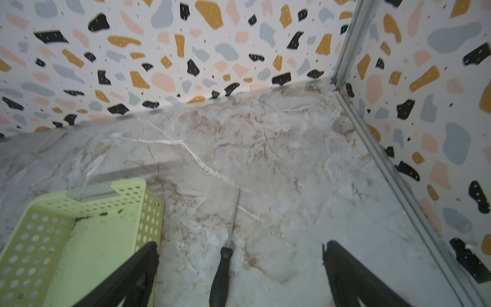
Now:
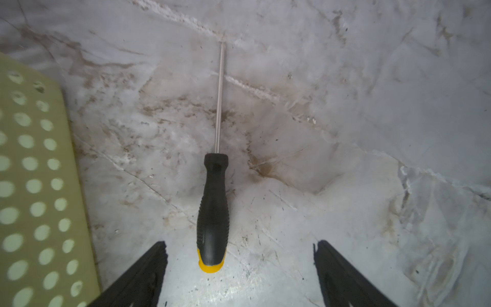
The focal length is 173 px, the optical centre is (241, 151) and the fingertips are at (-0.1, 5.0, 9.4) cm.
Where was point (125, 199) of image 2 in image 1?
[176, 268]
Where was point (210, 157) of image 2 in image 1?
[223, 250]
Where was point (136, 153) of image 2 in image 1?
[188, 241]
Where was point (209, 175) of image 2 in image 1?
[221, 259]
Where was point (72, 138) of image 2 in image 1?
[161, 229]
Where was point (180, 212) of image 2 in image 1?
[202, 281]
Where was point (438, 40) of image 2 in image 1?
[354, 196]
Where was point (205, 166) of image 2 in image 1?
[220, 254]
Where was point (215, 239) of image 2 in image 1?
[219, 299]
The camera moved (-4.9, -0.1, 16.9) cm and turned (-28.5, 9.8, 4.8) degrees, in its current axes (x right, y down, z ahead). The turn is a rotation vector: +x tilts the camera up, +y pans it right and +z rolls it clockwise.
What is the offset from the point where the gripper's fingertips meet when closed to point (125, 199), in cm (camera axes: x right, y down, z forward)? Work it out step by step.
Match in image 1: (176, 268)
Lens distortion: small, but non-square pixels can throw off triangulation
Depth ≈ 15.4 cm
Right of the camera ≈ -10.4 cm
Down from the camera ≈ 4.0 cm
Offset = (right, down, depth) - fingertips = (-10.4, 4.0, 15.4) - (-0.1, 5.0, 9.4) = (-10.3, -1.0, 6.0) cm
Between the fingers? no
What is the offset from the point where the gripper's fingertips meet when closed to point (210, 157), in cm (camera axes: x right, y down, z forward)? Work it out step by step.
Match in image 1: (223, 250)
Lens distortion: small, but non-square pixels can throw off triangulation
Depth ≈ 14.3 cm
Right of the camera = (x - centre x) · depth / focal length = (210 - 241) · 14.3 / 173 = -2.6 cm
Down from the camera = (y - centre y) · depth / focal length = (157 - 151) · 14.3 / 173 = 0.5 cm
Offset = (right, down, depth) - fingertips = (-2.6, 0.5, 14.3) - (-0.1, 5.0, 9.4) = (-2.5, -4.5, 4.9) cm
Between the fingers? no
